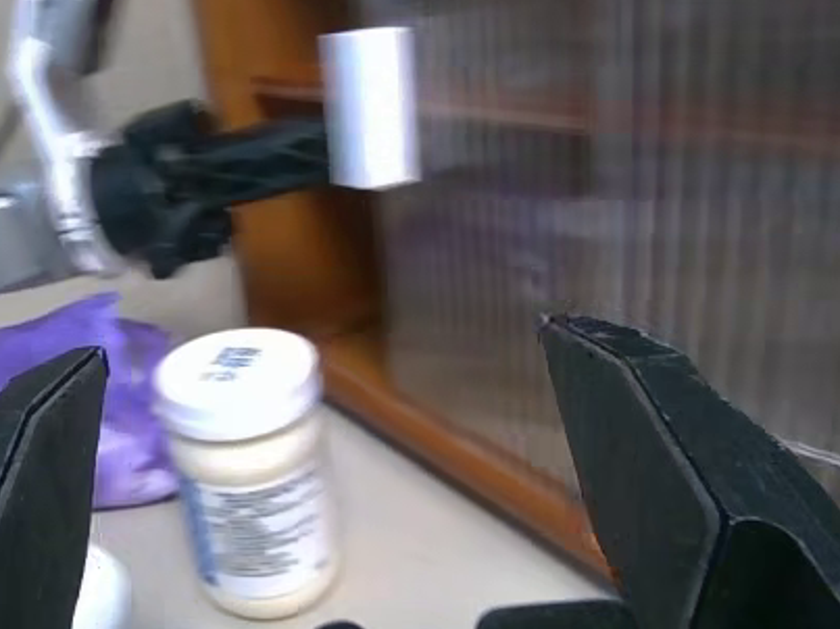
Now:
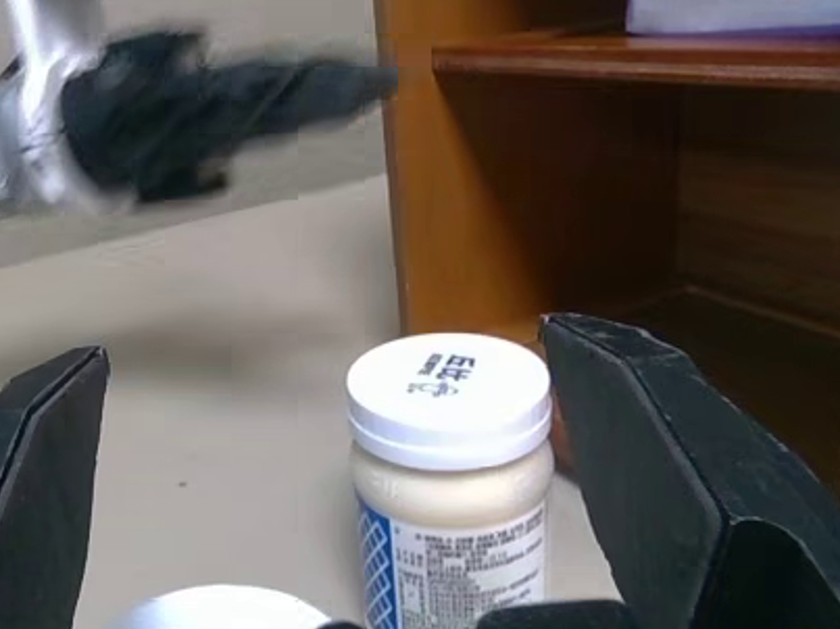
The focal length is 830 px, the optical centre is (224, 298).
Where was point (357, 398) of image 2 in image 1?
[165, 387]
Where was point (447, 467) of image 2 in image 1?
[238, 436]
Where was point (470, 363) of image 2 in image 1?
[252, 352]
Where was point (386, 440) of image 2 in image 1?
[187, 419]
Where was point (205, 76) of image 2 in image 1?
moved
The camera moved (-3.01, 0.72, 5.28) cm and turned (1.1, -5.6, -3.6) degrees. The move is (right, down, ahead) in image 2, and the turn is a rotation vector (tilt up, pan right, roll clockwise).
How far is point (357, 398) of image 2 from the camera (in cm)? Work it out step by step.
Match in image 1: (165, 387)
Lens distortion: small
Without the rotation = (165, 387) rotated by (-1.1, 5.6, 3.6) degrees = (240, 402)
Parallax in x = 240 - 357 = -117 px
Pixels from centre = 240 - 224 = 16 px
Depth = (focal length * move right - pixels from centre * move ahead) / parallax = (830 * (-3.01) - 16 * 5.28) / (-117) = (-2498.3 - 84.48) / (-117) = -2582.78 / (-117) = 22.1 cm
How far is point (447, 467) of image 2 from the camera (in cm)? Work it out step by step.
Match in image 1: (238, 436)
Lens distortion: small
Without the rotation = (238, 436) rotated by (-1.1, 5.6, 3.6) degrees = (310, 456)
Parallax in x = 310 - 447 = -137 px
Pixels from centre = 310 - 224 = 86 px
Depth = (focal length * move right - pixels from centre * move ahead) / parallax = (830 * (-3.01) - 86 * 5.28) / (-137) = (-2498.3 - 454.08) / (-137) = -2952.38 / (-137) = 21.6 cm
